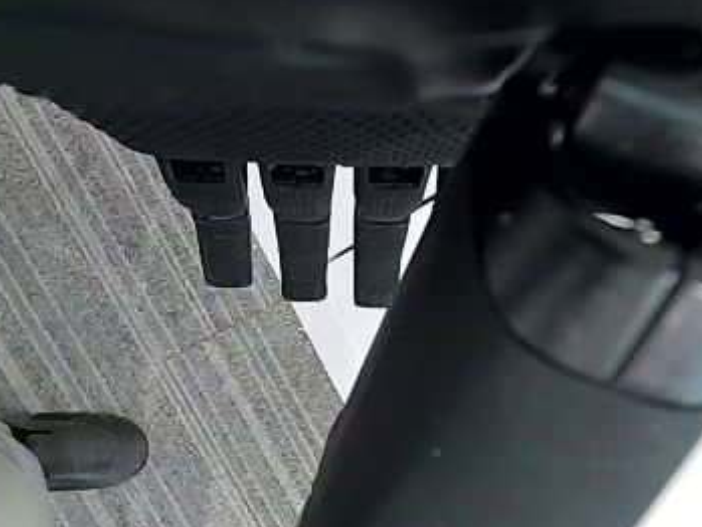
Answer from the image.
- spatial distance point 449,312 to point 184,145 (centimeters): 5.2
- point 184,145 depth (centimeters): 8.4
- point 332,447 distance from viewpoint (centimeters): 5.8
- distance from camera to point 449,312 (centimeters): 4.7
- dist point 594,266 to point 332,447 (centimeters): 3.0
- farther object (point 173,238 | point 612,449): point 173,238
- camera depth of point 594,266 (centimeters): 4.3
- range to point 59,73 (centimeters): 6.3
